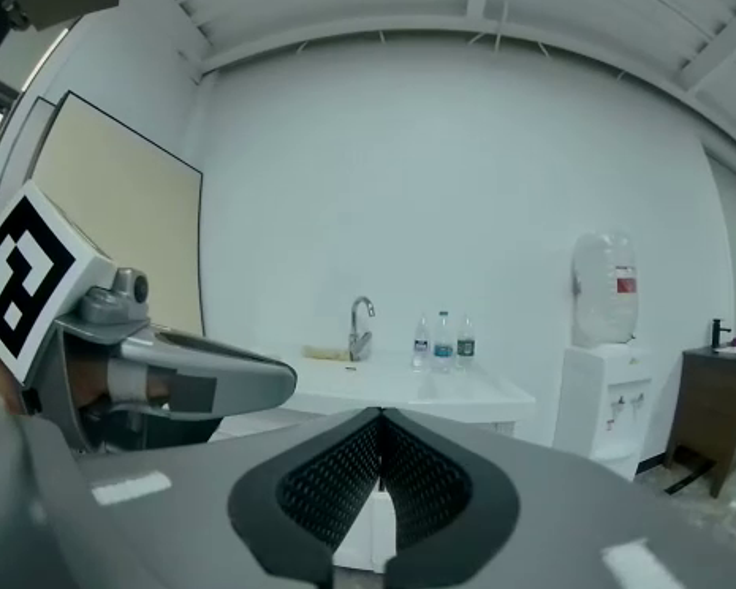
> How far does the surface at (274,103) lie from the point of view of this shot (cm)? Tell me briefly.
122.2 centimetres from the camera.
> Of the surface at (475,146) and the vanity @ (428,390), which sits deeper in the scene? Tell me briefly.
The surface at (475,146).
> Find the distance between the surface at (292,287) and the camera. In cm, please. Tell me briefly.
Its depth is about 109.9 centimetres.
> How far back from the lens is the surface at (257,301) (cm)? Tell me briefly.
112.7 centimetres from the camera.
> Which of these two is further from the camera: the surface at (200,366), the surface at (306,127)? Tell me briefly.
I think the surface at (306,127).
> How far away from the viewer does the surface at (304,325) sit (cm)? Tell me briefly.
About 107.5 centimetres from the camera.
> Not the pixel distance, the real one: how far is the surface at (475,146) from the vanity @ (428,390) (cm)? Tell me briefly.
It comes to 112.3 centimetres.
